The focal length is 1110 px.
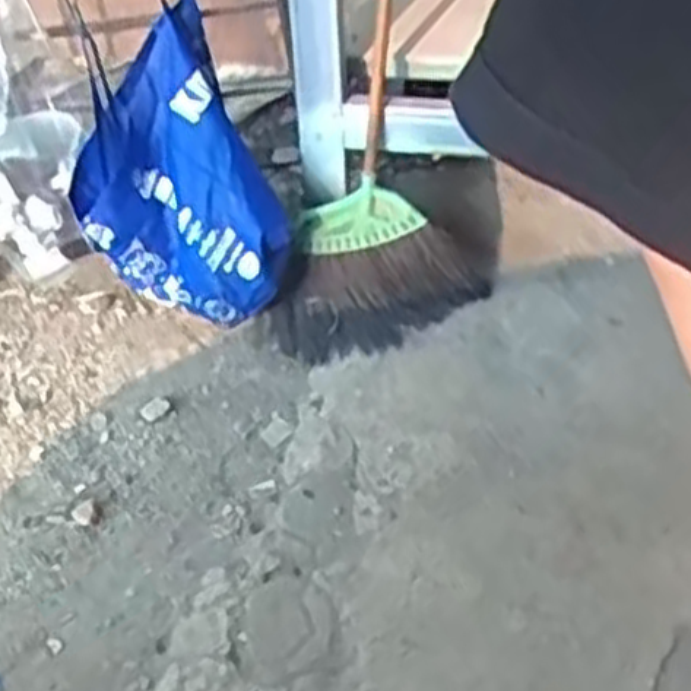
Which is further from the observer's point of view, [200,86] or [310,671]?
[200,86]

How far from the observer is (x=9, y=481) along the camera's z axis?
1710mm

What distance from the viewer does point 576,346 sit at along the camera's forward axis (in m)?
1.723

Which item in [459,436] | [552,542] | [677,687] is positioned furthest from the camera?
[459,436]

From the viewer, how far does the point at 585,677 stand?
1.341 m

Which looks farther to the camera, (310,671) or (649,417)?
(649,417)

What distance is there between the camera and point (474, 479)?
1.573 meters

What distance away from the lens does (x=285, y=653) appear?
1399 millimetres

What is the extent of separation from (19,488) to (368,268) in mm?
649

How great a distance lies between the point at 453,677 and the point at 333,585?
210mm

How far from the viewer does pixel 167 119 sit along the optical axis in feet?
5.263

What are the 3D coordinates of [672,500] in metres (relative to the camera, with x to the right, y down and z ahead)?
(0.428, 0.204, 1.471)

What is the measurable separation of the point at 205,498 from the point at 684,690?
28.51 inches

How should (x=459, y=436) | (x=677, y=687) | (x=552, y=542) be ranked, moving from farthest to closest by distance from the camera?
(x=459, y=436) → (x=552, y=542) → (x=677, y=687)

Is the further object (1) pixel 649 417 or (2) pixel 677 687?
(1) pixel 649 417

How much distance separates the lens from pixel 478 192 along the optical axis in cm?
186.7

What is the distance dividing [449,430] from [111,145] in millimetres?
639

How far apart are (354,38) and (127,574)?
843 mm

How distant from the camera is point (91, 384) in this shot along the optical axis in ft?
6.026

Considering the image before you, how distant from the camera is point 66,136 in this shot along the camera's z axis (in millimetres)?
1702

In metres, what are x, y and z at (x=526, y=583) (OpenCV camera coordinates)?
(0.235, 0.309, 1.431)

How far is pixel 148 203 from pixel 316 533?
0.543 m

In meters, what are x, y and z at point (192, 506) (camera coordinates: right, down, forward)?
(-0.231, 0.242, 1.647)
